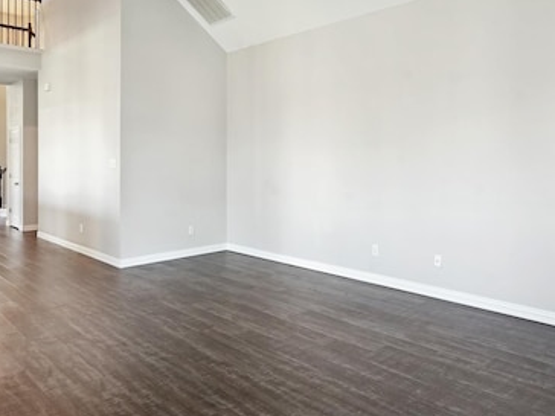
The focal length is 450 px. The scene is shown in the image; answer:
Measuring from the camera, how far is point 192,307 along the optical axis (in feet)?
14.0

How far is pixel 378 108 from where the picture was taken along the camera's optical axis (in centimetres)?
498

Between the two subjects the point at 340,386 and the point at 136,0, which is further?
the point at 136,0

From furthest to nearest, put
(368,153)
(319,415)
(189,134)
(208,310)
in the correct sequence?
1. (189,134)
2. (368,153)
3. (208,310)
4. (319,415)

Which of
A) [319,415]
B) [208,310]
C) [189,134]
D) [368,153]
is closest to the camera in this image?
[319,415]

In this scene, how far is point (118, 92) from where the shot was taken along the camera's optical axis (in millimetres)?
5411

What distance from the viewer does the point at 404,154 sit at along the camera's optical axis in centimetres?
484

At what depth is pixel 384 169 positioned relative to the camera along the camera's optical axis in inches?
197

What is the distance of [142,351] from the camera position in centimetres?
328

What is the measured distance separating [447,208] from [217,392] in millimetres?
2911

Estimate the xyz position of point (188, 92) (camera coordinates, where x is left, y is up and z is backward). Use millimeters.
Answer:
(1259, 1627, -6132)

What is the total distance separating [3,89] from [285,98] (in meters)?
9.03

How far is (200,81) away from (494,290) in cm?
439

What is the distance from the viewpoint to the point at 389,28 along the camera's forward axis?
4.79m

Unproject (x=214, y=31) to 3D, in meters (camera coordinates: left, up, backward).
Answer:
(0.91, 2.52, -6.19)

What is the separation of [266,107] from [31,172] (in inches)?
196

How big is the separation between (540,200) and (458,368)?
5.63 feet

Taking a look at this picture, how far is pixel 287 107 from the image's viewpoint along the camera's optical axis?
19.3 feet

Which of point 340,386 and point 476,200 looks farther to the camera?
point 476,200

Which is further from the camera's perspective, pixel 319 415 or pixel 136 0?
pixel 136 0

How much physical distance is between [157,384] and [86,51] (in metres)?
4.96

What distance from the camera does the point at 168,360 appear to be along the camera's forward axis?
125 inches

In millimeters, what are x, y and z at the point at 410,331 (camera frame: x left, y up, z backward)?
(-1046, -968, -3854)
